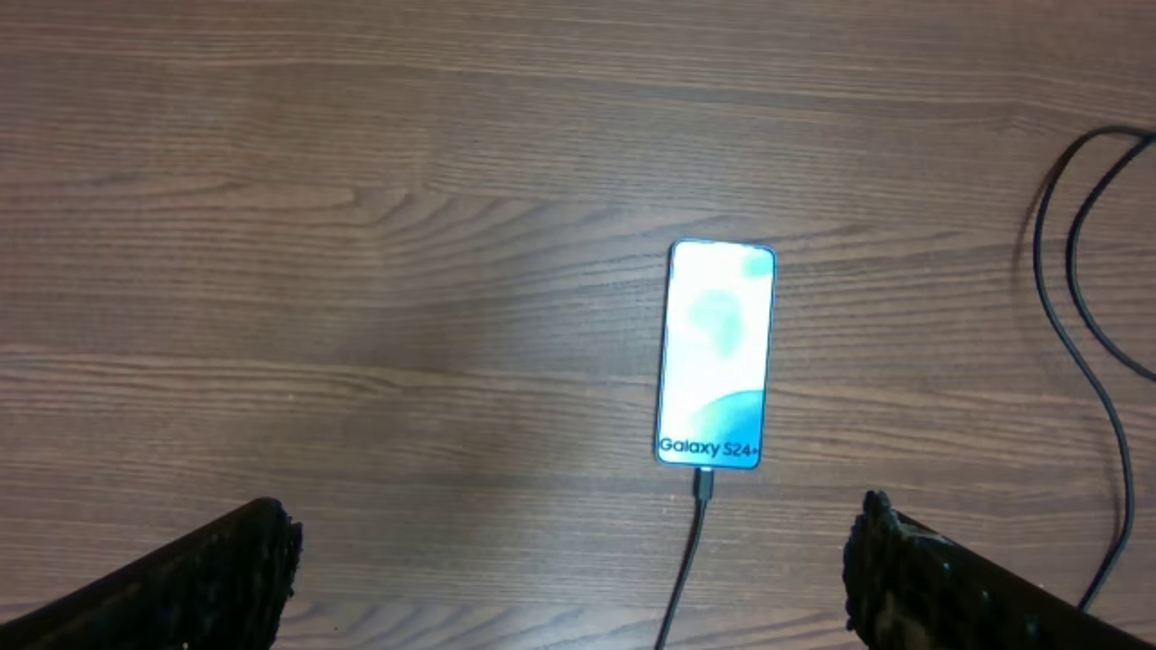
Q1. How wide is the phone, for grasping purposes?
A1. About 75 millimeters

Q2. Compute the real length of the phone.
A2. About 158 millimeters

